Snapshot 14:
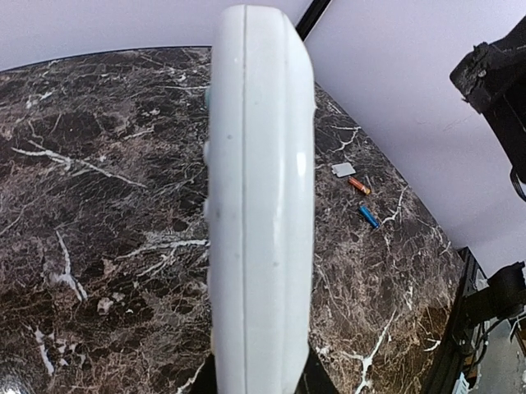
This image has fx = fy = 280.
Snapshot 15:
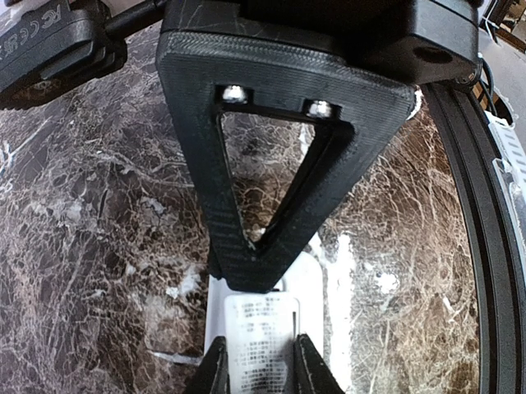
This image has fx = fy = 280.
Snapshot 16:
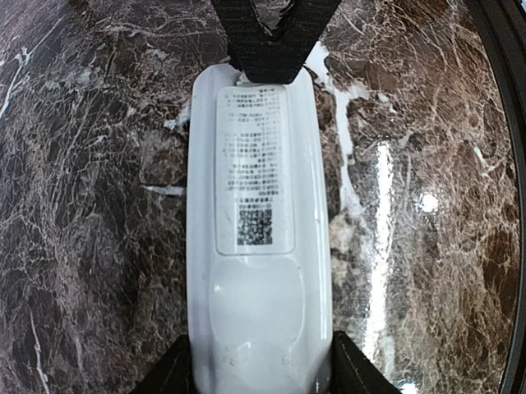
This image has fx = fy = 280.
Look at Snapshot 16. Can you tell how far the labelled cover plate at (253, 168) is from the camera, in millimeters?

87 millimetres.

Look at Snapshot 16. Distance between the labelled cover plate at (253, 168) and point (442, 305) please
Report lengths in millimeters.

95 millimetres.

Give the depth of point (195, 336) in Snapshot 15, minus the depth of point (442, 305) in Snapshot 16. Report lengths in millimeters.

22 millimetres.

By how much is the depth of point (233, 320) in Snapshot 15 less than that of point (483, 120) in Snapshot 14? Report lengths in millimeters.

372 millimetres.

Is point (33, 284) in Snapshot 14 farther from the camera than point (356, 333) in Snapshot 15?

Yes.

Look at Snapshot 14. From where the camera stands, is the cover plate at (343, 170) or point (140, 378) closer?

Point (140, 378).

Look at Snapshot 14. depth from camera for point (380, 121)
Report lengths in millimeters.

647 millimetres.

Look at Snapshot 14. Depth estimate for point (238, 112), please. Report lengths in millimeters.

45 millimetres.

